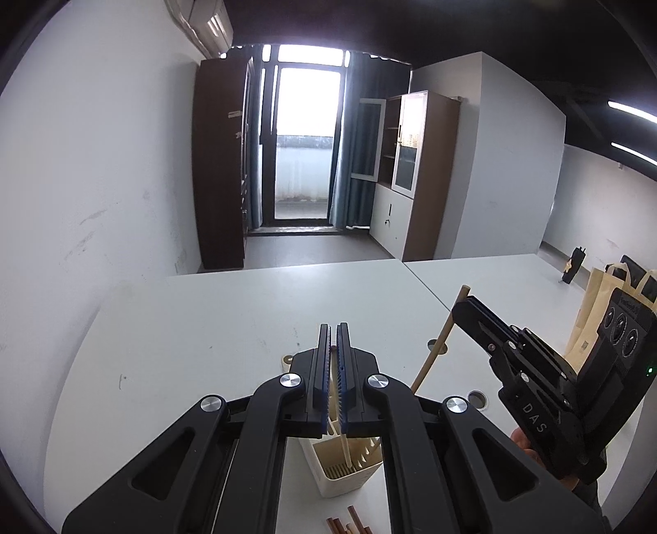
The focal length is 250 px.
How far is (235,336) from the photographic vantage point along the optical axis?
0.53 meters

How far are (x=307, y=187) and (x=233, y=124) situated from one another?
132.1 centimetres

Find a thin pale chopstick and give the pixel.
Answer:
(348, 454)

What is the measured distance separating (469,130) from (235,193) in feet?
6.29

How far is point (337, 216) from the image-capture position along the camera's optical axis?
105.99 inches

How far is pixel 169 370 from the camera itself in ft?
1.35

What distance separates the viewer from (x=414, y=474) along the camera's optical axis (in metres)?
0.04

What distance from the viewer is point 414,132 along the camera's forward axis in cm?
180.4

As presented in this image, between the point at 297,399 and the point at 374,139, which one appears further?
the point at 374,139

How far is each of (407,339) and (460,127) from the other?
1.98 m

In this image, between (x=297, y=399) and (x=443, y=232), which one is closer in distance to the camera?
(x=297, y=399)

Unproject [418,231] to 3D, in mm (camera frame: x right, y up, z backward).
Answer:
(736, 358, -2041)

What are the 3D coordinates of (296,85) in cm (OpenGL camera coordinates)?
(-36.0, 194.2, -206.0)

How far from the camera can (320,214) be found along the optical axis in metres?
2.93

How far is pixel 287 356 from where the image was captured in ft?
1.62

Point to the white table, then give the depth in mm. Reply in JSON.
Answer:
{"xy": [196, 328], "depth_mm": 531}

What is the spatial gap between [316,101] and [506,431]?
2861mm

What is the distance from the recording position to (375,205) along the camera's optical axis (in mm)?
2514
